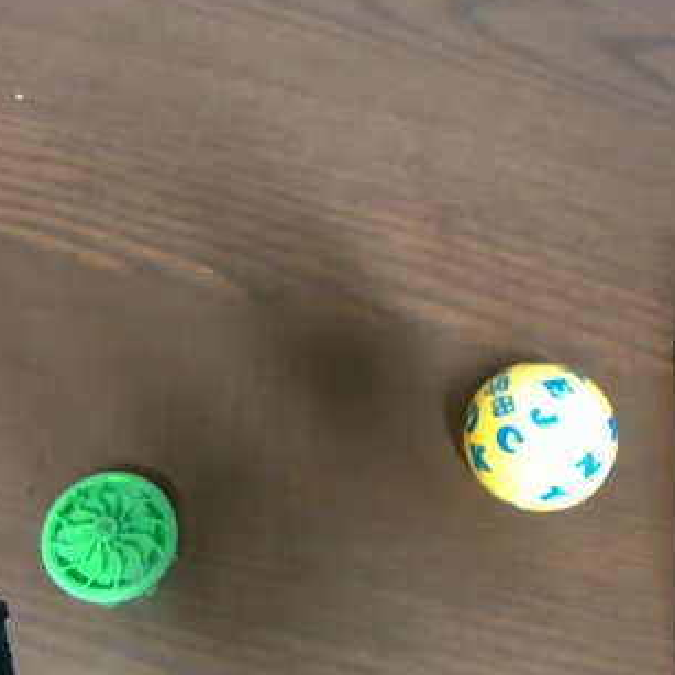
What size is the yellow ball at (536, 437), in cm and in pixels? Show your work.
Real size ≈ 6.3 cm
Edges: (462, 437), (616, 437)
Size in pixels = 616 − 462 = 154 px
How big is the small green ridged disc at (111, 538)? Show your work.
Real size ≈ 5.2 cm
Edges: (40, 538), (176, 538)
Size in pixels = 176 − 40 = 136 px
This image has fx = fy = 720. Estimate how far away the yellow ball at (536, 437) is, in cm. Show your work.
Depth = focal length × real size ÷ size in pixels = 720 × 6.3 ÷ 154 = 29.5 cm
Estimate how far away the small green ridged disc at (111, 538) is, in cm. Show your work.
Depth = focal length × real size ÷ size in pixels = 720 × 5.2 ÷ 136 = 27.5 cm
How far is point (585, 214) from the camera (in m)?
0.418
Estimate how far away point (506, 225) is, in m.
0.405
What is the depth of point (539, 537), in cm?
33.5
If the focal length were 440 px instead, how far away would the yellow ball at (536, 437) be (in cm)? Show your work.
Depth = focal length × real size ÷ size in pixels = 440 × 6.3 ÷ 154 = 18.0 cm
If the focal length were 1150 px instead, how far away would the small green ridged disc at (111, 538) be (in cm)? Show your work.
Depth = focal length × real size ÷ size in pixels = 1150 × 5.2 ÷ 136 = 44.0 cm
